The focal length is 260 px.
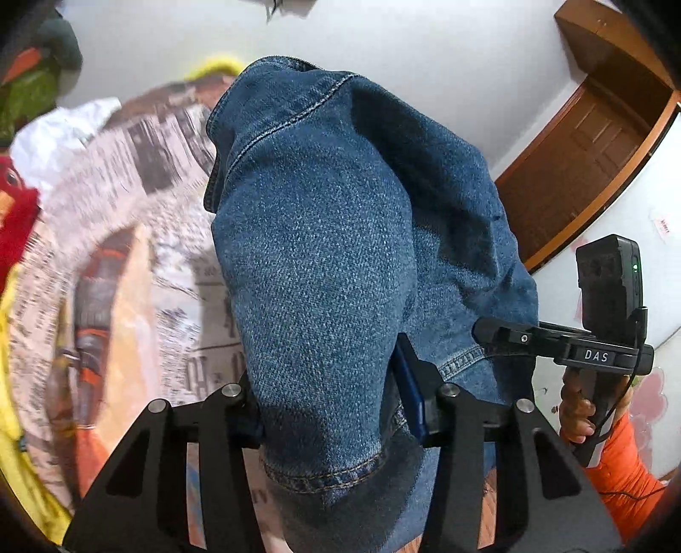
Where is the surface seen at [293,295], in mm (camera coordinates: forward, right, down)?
(77, -14, 6)

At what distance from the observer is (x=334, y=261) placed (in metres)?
0.080

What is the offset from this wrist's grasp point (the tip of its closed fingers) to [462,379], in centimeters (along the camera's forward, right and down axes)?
(0.4, 7.2, 2.8)

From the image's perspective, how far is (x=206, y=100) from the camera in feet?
1.346

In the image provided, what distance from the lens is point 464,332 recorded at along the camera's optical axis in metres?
0.142

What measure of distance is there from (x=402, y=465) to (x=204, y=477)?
0.282 feet

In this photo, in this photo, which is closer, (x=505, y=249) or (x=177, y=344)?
(x=505, y=249)

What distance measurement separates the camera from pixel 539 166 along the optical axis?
150.2 cm

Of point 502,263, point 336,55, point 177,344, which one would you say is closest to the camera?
point 502,263

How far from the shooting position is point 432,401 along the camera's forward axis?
2.83 inches

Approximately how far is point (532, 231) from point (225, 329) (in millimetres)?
2074

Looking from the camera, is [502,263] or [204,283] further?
[204,283]

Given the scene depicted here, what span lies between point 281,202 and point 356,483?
10.3 cm

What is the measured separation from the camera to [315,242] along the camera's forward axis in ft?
0.264

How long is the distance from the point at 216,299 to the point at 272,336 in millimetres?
221

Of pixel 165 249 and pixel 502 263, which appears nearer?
pixel 502 263

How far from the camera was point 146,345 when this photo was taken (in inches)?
8.43

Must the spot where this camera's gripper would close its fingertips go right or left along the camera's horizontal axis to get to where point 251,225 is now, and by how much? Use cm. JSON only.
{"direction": "left", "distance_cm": 3.1}

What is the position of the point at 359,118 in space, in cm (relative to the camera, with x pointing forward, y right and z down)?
(10.1, 0.8, -6.9)

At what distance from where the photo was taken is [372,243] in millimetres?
86

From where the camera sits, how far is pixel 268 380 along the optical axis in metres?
0.074

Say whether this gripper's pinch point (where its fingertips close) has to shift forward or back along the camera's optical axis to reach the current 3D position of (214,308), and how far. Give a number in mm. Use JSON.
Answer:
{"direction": "forward", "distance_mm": 129}

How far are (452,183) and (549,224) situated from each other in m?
2.008

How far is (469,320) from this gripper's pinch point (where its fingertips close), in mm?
78

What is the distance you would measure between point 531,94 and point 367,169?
2255 mm

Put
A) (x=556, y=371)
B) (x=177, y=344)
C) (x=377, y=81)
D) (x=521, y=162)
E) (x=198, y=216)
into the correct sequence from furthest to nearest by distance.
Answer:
(x=521, y=162), (x=377, y=81), (x=556, y=371), (x=198, y=216), (x=177, y=344)

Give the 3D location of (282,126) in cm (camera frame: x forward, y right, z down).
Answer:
(9.1, -2.4, -5.9)
